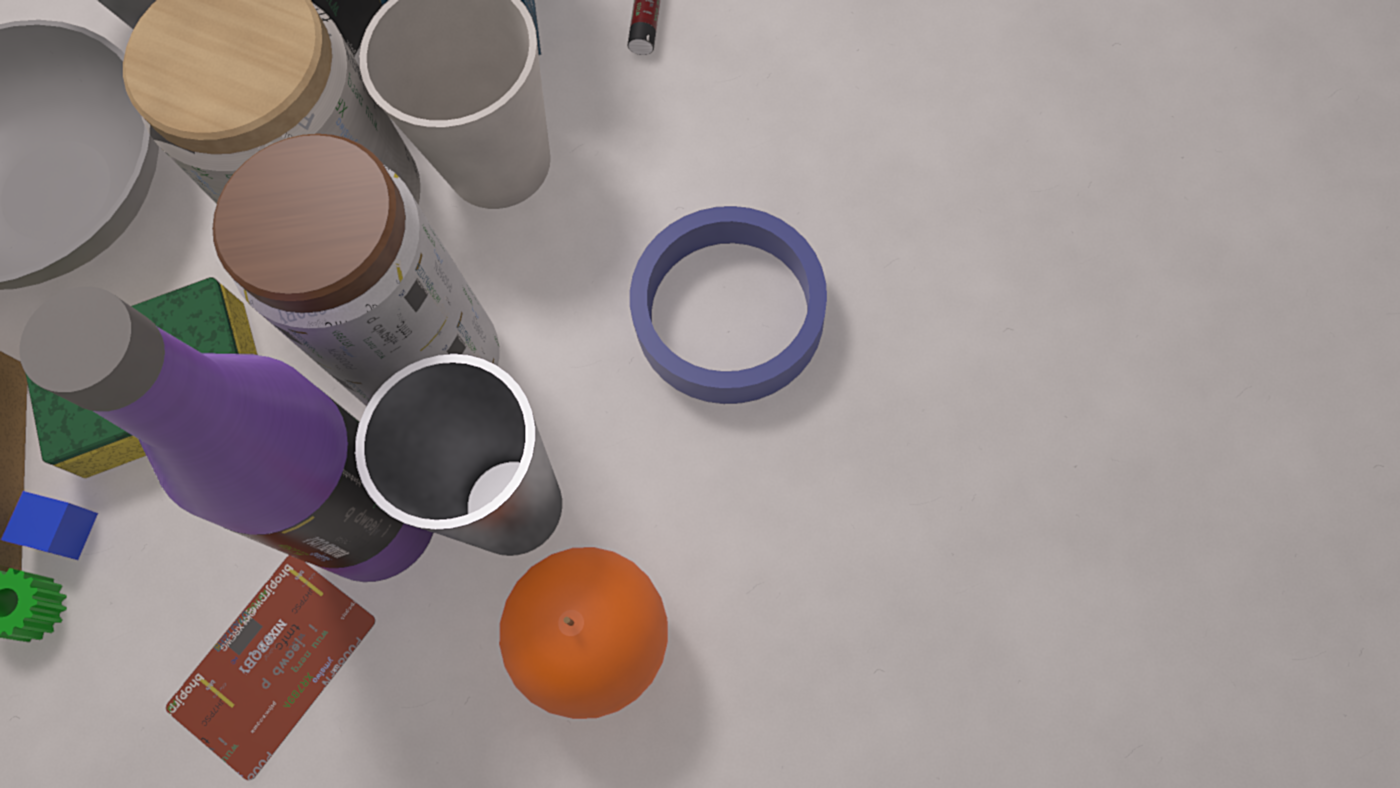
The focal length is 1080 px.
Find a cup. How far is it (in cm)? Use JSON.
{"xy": [461, 80], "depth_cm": 53.6}
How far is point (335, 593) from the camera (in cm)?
49.3
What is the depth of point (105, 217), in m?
0.510
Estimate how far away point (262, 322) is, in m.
0.539
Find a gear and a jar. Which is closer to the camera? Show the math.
Gear: pixel (28, 605), depth ≈ 47.8 cm
Jar: pixel (345, 262), depth ≈ 37.5 cm
Comparison: 37.5 < 47.8
Answer: jar
